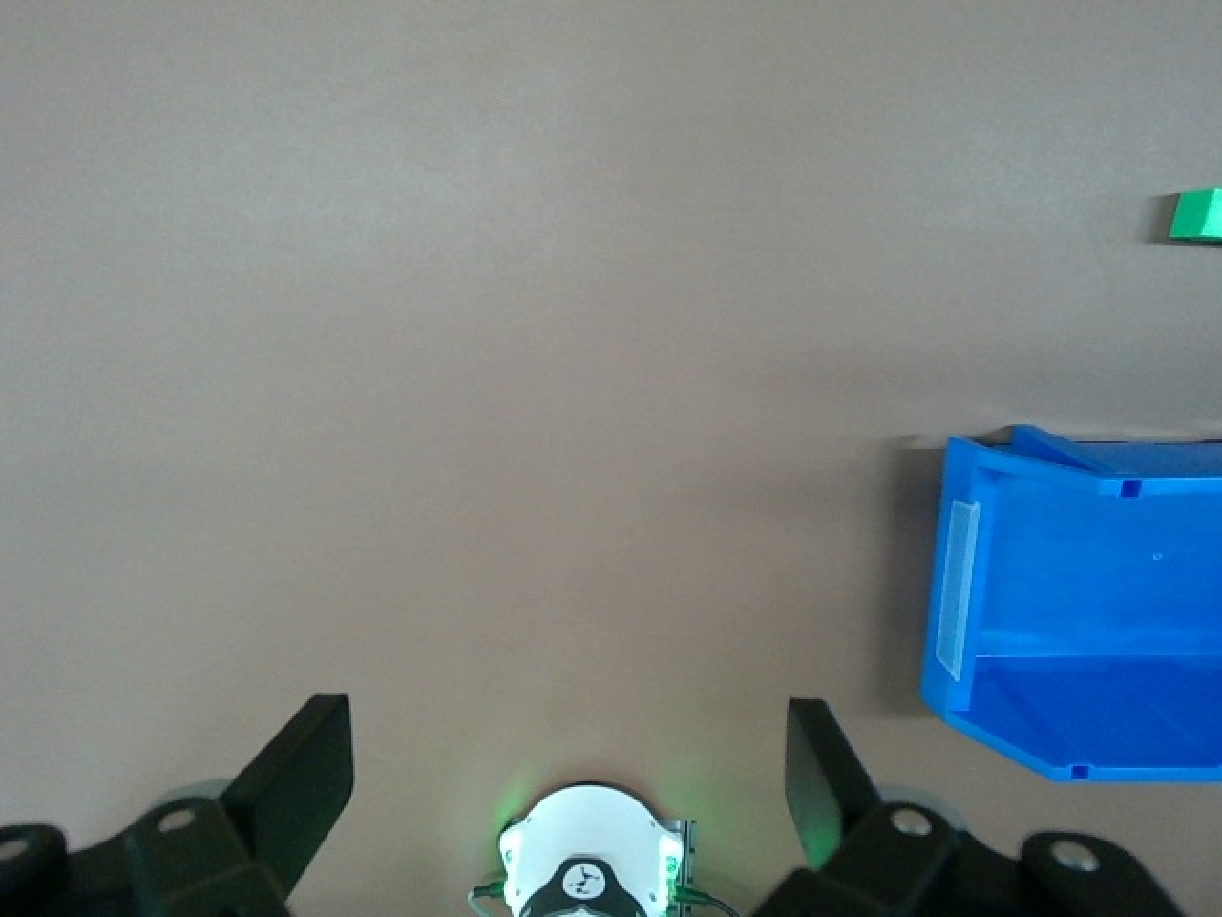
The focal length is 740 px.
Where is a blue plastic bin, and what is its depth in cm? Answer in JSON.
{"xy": [1075, 640], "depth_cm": 68.1}
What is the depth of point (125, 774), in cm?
76.7
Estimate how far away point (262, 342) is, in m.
0.638
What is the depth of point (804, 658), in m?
0.700
